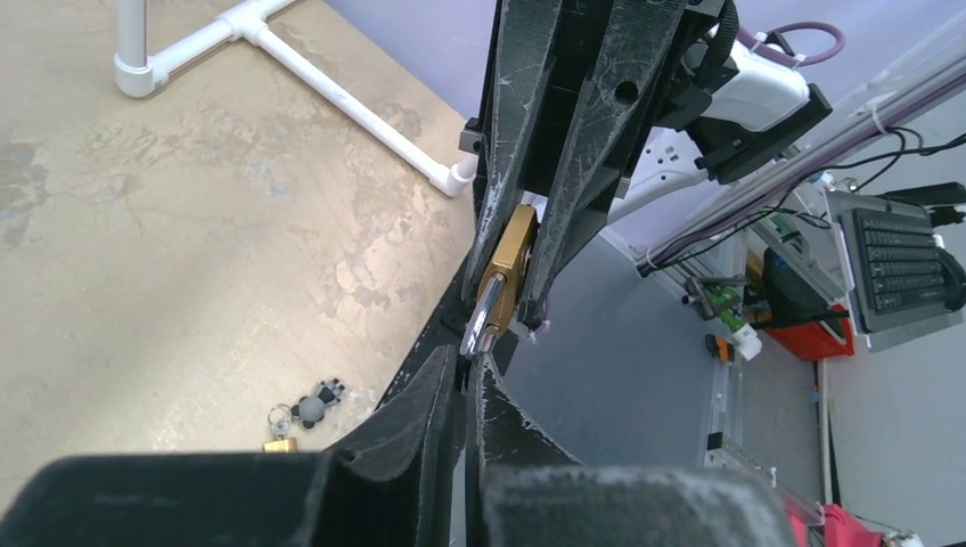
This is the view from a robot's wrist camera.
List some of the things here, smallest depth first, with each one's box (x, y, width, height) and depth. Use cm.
turtle keychain: [263, 405, 35, 47]; 49.5 cm
white PVC pipe frame: [114, 0, 363, 197]; 52.6 cm
black keyboard: [846, 209, 99, 123]; 61.9 cm
red box: [766, 318, 88, 43]; 272.5 cm

